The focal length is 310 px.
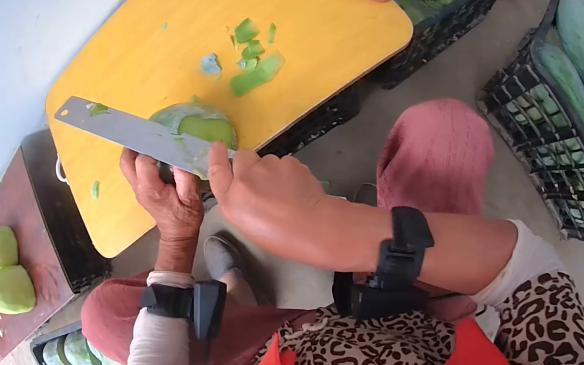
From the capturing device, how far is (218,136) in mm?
349

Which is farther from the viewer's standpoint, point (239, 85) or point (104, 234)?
point (104, 234)

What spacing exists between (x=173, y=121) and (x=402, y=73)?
52.0 centimetres

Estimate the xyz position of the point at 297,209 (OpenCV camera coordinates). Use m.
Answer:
(0.005, 0.021, 0.244)

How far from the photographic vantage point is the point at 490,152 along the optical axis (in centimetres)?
30.6

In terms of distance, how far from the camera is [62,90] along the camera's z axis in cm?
47.6

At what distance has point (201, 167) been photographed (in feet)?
0.962

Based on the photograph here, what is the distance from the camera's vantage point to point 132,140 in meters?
0.292

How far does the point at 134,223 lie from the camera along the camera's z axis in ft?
1.372

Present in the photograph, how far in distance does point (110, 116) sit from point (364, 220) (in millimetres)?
290

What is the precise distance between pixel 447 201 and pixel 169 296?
0.321 m

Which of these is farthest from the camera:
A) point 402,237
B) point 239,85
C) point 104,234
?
point 104,234

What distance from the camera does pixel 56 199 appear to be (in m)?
0.716

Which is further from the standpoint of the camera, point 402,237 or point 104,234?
point 104,234

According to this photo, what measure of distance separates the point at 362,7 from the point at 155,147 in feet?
1.053

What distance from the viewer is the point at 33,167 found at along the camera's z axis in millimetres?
575

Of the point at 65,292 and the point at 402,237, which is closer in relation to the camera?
the point at 402,237

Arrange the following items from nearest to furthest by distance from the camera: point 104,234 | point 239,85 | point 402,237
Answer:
point 402,237, point 239,85, point 104,234

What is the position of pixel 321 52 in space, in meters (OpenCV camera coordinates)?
(0.042, -0.168, 0.374)

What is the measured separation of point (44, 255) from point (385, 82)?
2.804ft

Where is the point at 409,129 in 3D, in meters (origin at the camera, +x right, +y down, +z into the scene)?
(0.134, -0.060, 0.326)

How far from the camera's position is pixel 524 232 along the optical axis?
8.16 inches

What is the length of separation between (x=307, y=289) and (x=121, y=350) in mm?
463
